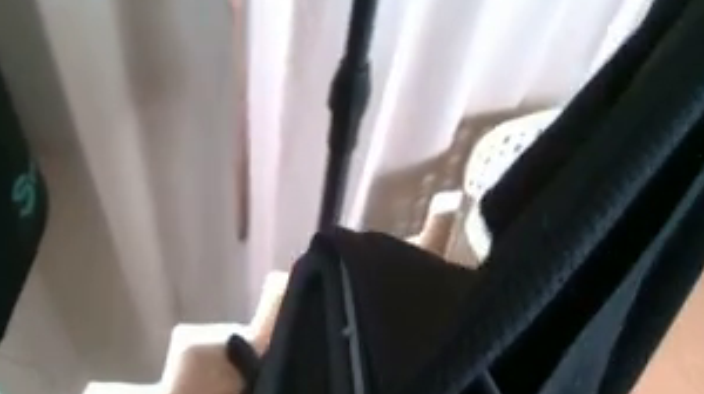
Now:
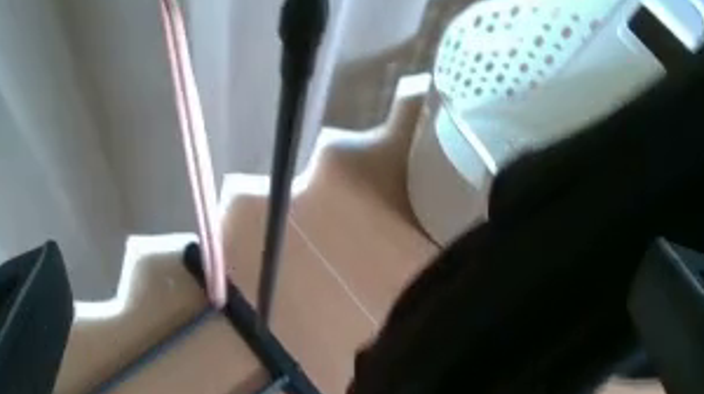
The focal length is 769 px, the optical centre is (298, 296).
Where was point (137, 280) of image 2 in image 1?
[182, 369]
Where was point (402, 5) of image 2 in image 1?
[436, 121]
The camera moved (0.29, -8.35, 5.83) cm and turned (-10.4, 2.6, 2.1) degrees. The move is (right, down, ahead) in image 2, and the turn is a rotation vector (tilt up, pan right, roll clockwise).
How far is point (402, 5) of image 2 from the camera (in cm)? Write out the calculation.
In image 1: (436, 121)
Lens distortion: small
Without the rotation = (436, 121) rotated by (10.4, -2.6, -2.1) degrees = (398, -37)
Disparity in y = -37 − 5 = -42 px
Pixels from centre = -37 − 296 = -333 px
Depth = (focal length × move down − pixels from centre × move ahead) ÷ disparity = (769 × (-8.35) − (-333) × 5.83) ÷ (-42) = (-6421.15 − (-1941.39)) ÷ (-42) = -4479.76 ÷ (-42) = 106.7 cm
